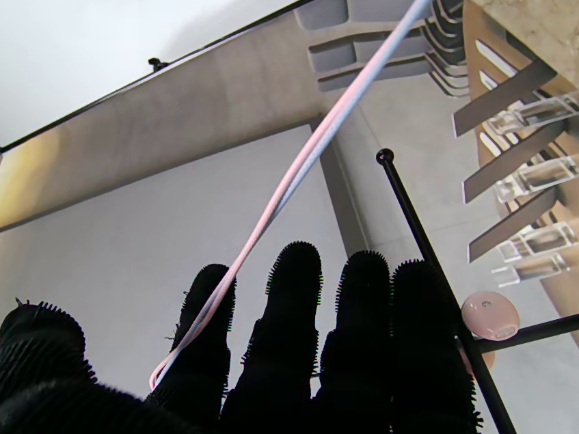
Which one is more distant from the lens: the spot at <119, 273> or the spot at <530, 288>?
the spot at <119, 273>
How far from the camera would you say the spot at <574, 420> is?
~321 millimeters
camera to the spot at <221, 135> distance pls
~725 millimeters
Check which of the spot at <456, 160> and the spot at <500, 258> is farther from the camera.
the spot at <456, 160>
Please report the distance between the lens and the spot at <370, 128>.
~603 millimeters
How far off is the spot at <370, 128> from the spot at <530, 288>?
~320 millimeters
